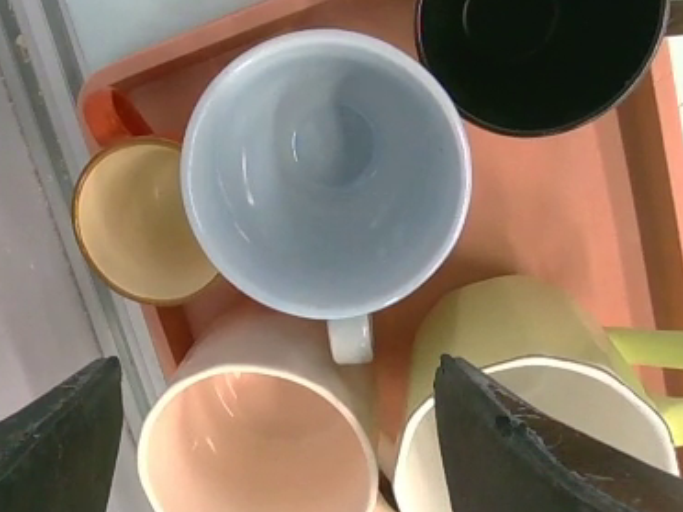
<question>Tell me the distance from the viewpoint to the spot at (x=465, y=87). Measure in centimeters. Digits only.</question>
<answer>23.2</answer>
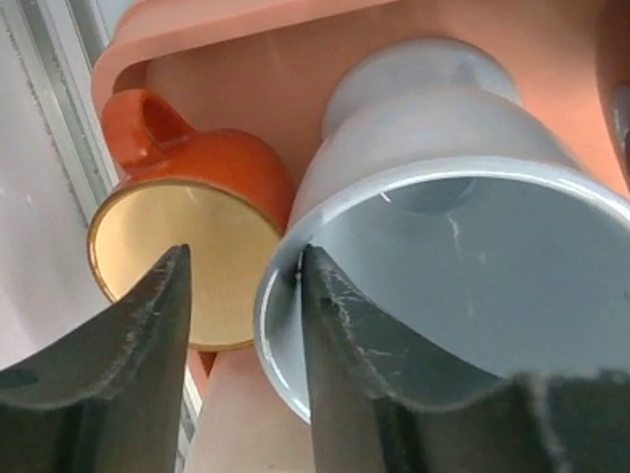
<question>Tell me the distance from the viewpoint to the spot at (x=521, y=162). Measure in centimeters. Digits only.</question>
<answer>11.5</answer>
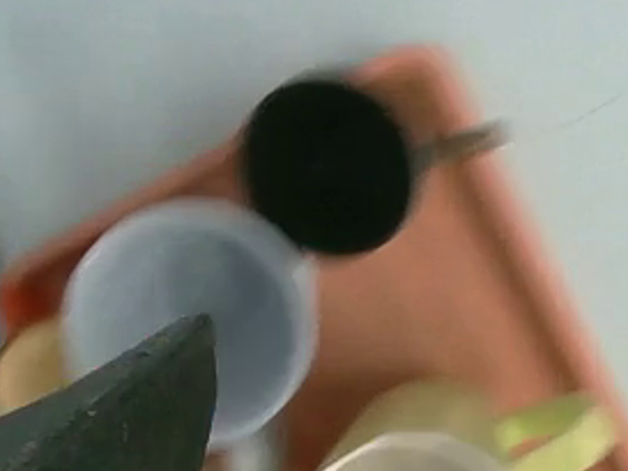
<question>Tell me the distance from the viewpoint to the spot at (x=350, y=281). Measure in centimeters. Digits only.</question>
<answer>41.3</answer>
